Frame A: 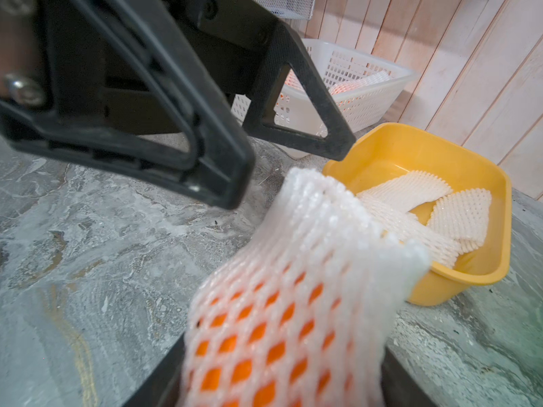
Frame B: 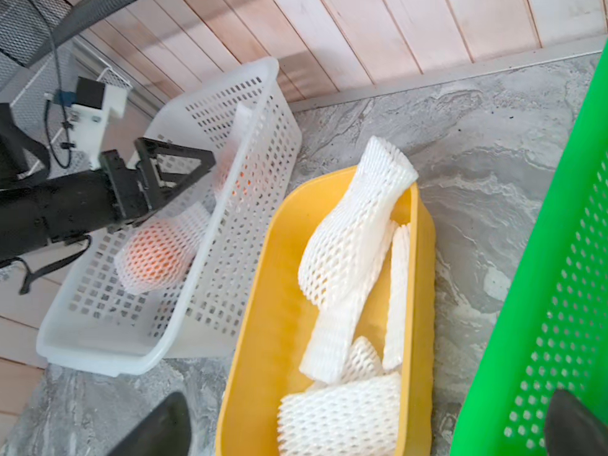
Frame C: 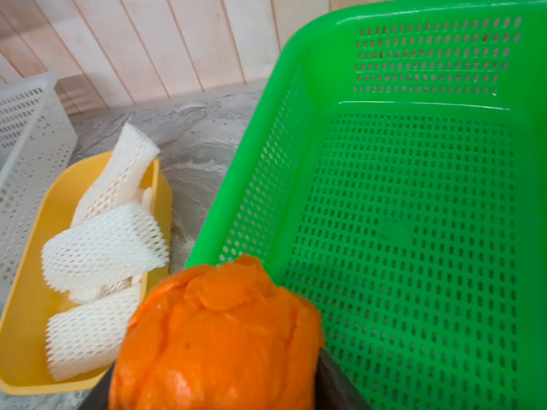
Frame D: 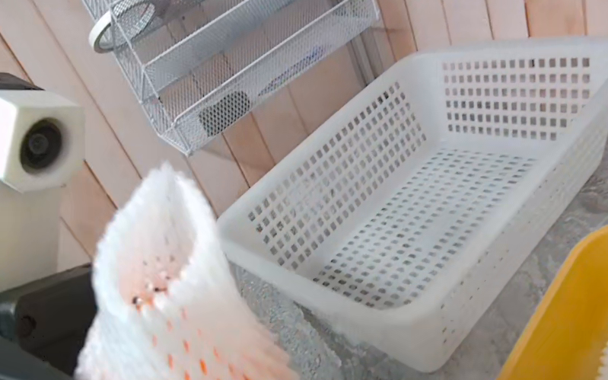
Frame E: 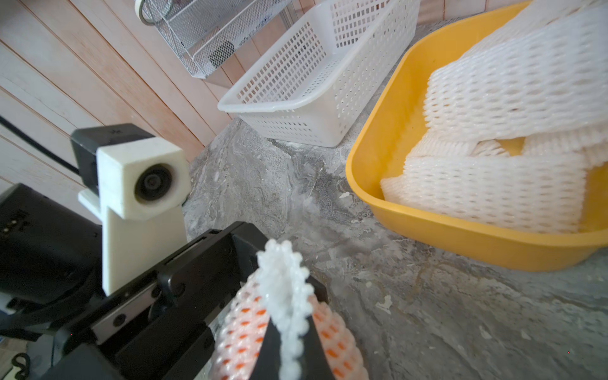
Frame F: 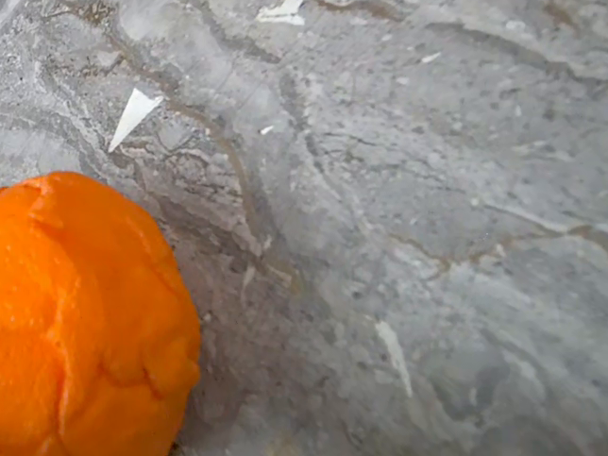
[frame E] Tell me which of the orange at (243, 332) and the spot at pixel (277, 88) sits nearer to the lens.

The orange at (243, 332).

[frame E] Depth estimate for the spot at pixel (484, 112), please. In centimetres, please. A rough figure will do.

15 cm.

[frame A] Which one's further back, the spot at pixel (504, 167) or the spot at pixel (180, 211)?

The spot at pixel (504, 167).

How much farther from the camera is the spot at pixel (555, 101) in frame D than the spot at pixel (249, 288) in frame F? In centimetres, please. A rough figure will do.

37 cm.

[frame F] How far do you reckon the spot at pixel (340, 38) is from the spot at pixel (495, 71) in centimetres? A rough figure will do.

3 cm.

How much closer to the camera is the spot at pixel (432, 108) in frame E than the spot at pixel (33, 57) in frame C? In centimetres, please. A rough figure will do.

29 cm.

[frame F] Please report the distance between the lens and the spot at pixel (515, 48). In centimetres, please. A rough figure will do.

16 cm.

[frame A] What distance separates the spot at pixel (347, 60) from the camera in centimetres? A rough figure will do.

53 cm.

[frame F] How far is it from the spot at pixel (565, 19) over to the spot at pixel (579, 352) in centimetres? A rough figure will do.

6 cm.

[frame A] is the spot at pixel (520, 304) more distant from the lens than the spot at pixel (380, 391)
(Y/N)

Y.

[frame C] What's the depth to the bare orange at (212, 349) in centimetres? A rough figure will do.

7 cm.

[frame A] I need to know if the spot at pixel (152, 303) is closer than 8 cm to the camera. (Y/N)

N.

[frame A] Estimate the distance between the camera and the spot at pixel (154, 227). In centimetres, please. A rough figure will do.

24 cm.

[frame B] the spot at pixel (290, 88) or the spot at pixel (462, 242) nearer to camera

The spot at pixel (462, 242).

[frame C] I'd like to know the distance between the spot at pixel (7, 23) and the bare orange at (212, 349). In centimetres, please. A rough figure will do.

64 cm.

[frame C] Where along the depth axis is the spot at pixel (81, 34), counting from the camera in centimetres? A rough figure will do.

43 cm.

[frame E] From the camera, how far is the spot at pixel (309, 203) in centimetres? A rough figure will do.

29 cm.

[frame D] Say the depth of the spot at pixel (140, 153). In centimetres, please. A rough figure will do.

72 cm.

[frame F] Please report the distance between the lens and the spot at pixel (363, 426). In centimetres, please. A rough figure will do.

15 cm.

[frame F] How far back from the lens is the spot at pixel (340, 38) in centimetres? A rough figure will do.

17 cm.

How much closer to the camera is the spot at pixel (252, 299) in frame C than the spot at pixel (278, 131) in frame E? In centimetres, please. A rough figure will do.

28 cm.

